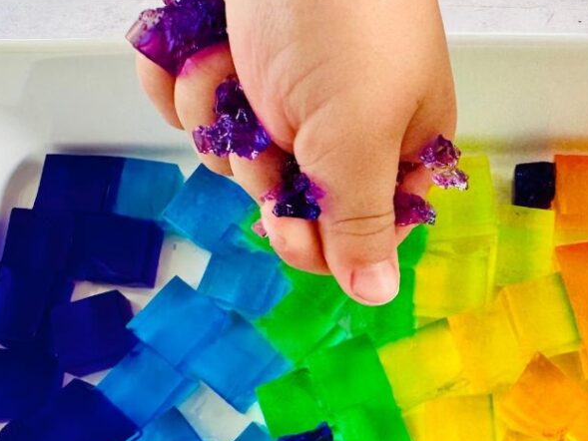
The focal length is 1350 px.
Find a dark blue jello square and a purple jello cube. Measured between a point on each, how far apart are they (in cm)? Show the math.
Dark blue jello square: pixel (115, 249), depth ≈ 32.8 cm
Purple jello cube: pixel (92, 332), depth ≈ 32.3 cm
Gap across the image ≈ 2.0 cm
Depth gap = 32.8 − 32.3 = 0.5 cm
Total distance = √(gap across the image² + depth gap²) = √(2.0² + 0.5²) = 2.1 cm
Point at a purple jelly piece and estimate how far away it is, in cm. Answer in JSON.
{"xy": [180, 25], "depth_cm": 26.9}
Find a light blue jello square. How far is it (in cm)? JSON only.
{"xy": [236, 363], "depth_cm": 32.1}
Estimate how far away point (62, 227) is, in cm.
33.0
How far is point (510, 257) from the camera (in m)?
0.327
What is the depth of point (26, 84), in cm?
32.4
